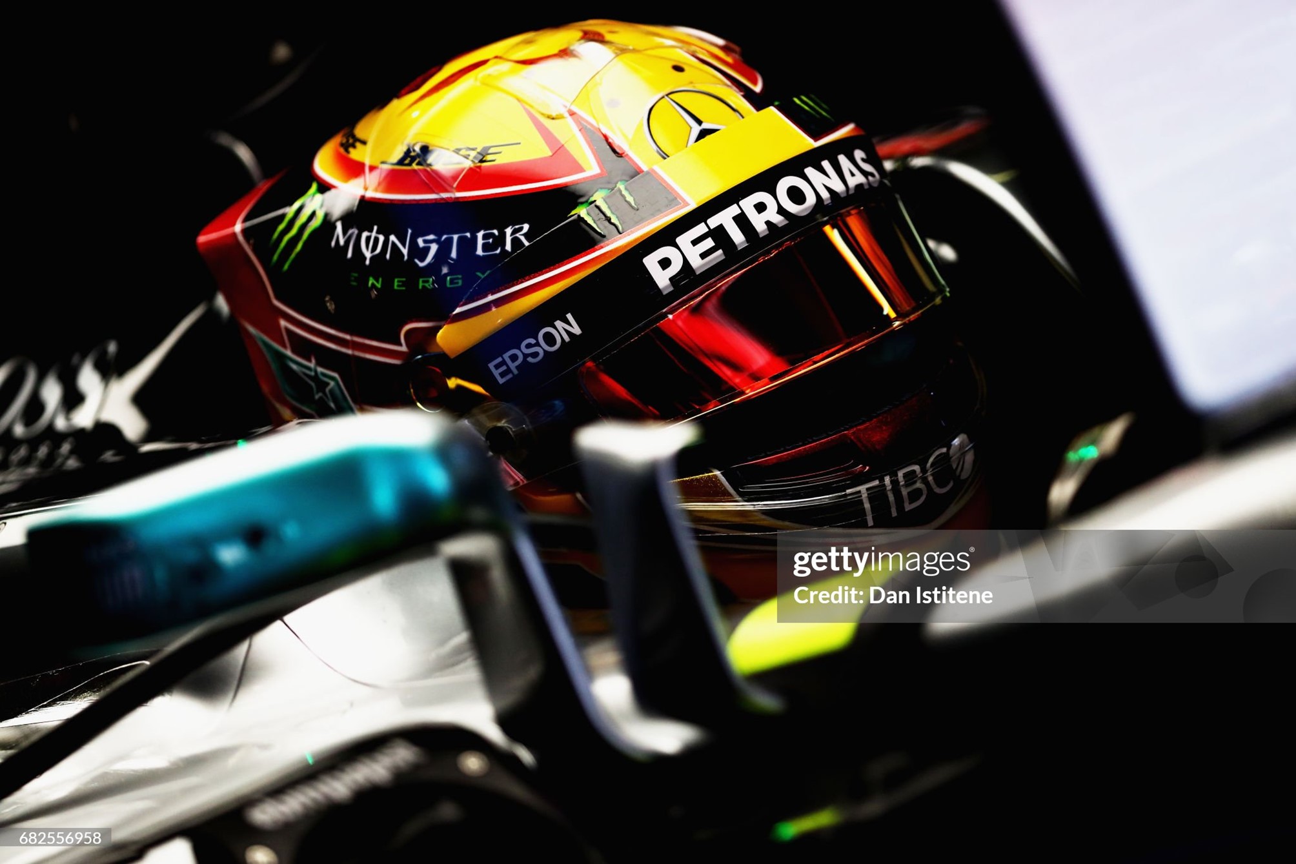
Can you tell how far the racing helmet at <619, 279> is from the camera? Tell me briefly. -> In camera coordinates, the racing helmet at <619, 279> has a depth of 20.4 in.
What's the distance to point <1182, 658> from the camera position? Tell me briefly. -> The distance between the lens and point <1182, 658> is 14.1 in.
Give me the depth of point <425, 202>. Tell me briefly. -> The depth of point <425, 202> is 21.5 in.
Would you say point <696, 373> lies more than 40 in from where the camera is? -> nope
